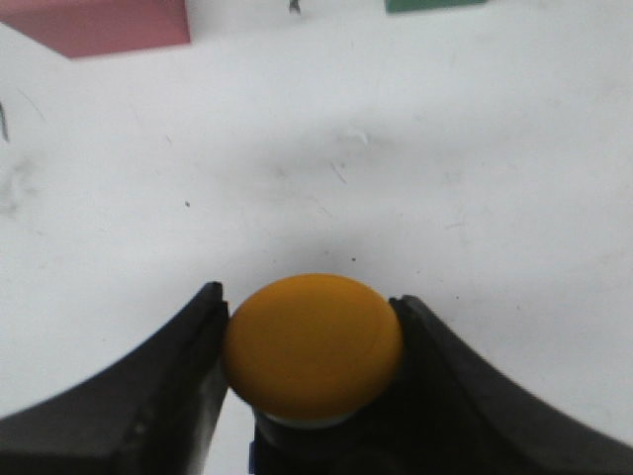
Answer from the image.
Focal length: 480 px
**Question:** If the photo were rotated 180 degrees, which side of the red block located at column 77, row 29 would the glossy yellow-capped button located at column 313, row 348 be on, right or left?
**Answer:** left

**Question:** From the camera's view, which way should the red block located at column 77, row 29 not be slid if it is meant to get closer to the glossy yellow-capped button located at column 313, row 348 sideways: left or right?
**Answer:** left

